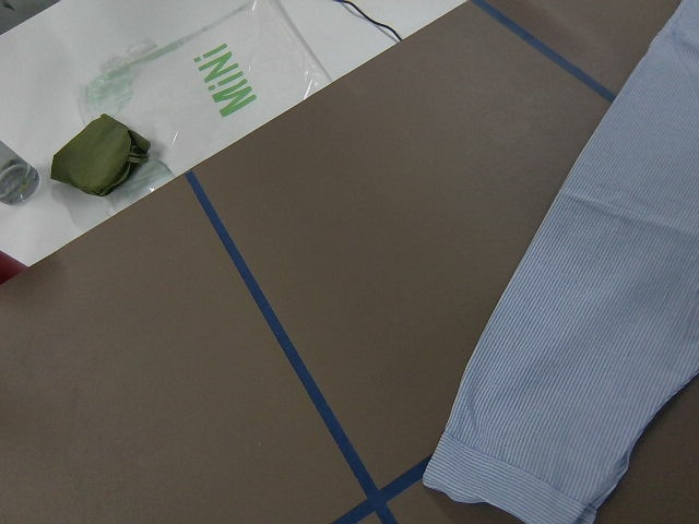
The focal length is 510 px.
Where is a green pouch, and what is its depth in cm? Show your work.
Position in the image: (98, 153)
Endpoints: (72, 186), (129, 129)
Size in the image = √((129 − 72)² + (186 − 129)²) = 81 px
Physical size ≈ 11.2 cm
Depth = focal length × physical size ÷ size in the image = 510 × 11.2 ÷ 81 = 70.5 cm
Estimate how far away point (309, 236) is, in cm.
50.4
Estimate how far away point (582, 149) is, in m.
0.488
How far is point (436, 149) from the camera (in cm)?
52.2
